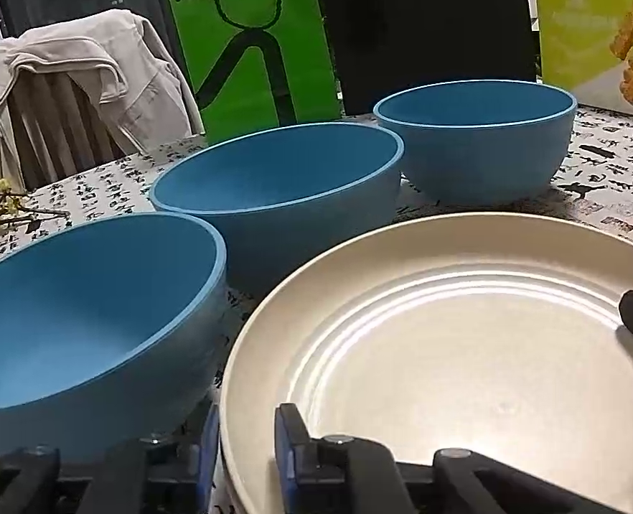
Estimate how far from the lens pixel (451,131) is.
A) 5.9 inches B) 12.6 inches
B
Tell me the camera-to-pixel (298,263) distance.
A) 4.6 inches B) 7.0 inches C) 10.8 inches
C
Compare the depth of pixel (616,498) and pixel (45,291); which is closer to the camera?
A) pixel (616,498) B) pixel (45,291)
A
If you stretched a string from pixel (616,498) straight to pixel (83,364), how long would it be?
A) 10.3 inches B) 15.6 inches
A
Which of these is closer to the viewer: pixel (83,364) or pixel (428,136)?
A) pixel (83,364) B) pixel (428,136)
A
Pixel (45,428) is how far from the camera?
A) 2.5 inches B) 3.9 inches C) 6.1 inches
C
